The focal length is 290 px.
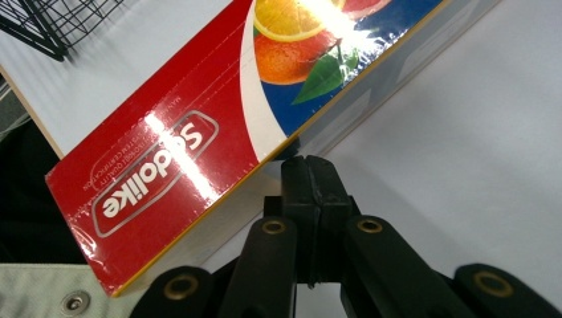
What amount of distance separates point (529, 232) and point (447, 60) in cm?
8.1

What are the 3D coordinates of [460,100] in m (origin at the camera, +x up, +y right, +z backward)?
(0.027, 0.081, -0.129)

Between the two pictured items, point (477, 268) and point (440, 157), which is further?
point (440, 157)

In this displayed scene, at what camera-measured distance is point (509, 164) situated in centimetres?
12.1

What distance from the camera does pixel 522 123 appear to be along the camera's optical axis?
0.12m

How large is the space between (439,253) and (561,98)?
3.27 inches

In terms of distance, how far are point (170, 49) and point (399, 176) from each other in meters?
0.14

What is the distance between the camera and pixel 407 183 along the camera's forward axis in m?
0.13

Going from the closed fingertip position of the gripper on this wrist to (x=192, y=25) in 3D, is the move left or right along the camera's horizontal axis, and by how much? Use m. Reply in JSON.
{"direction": "left", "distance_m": 0.058}

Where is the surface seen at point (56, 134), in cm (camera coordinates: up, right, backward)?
(1.5, -13.4, -17.1)

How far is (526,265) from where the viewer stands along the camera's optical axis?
4.53 inches

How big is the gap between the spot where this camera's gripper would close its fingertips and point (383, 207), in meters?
0.04

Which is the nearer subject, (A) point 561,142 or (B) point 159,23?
(A) point 561,142

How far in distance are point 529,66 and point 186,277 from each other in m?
0.16

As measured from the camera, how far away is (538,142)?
0.394 ft

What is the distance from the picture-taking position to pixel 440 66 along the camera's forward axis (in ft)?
0.43

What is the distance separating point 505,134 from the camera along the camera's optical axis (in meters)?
0.12

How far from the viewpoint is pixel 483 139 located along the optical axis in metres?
0.12

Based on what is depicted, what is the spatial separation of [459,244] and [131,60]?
0.20 meters

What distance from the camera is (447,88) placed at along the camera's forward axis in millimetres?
131

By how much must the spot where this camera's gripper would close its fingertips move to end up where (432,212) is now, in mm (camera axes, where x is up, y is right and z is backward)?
(-15, 58, -13)

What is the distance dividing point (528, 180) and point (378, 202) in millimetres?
61

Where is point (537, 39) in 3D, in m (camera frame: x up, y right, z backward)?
(0.053, 0.113, -0.126)

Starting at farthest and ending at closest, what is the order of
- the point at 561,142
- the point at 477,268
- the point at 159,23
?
the point at 159,23 → the point at 561,142 → the point at 477,268

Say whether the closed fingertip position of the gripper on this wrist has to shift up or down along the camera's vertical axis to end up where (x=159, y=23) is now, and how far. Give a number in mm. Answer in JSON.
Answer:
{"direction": "up", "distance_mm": 88}

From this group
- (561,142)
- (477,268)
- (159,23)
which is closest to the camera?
(477,268)

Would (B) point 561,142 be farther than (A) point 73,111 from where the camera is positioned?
No
